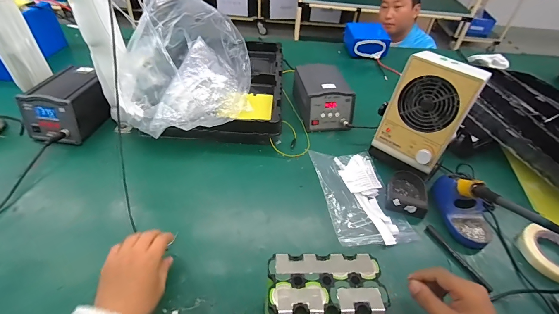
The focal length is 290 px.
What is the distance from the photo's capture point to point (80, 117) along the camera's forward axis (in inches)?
25.59

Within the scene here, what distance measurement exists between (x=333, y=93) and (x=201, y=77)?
12.81 inches

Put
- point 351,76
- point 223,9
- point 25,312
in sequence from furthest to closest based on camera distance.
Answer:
1. point 223,9
2. point 351,76
3. point 25,312

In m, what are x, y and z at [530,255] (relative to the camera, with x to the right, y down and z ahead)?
(0.453, 0.177, 0.532)

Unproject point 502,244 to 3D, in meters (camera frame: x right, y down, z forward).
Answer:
(0.423, 0.166, 0.558)

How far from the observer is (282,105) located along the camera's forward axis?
75.9 centimetres

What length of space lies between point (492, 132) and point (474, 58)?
49.6 centimetres

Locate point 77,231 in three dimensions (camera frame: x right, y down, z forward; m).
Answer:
(-0.373, 0.138, 0.543)

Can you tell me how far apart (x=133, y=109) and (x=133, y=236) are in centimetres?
30.9

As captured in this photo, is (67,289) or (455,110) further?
(455,110)

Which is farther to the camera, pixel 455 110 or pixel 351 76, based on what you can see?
pixel 351 76

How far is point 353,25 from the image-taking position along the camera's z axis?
43.43 inches

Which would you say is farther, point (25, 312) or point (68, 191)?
point (68, 191)

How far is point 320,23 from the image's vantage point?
259.5 cm

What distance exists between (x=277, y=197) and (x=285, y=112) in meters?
0.245

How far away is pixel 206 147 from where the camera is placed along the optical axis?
27.39 inches

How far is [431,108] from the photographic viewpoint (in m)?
0.576

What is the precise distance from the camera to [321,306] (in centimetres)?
32.4

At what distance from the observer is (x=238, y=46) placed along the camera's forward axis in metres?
0.710

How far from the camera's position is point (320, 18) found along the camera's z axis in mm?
2559

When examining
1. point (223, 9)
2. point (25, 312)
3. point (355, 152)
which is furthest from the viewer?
point (223, 9)

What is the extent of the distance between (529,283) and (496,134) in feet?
1.193

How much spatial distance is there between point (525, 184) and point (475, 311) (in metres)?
0.479
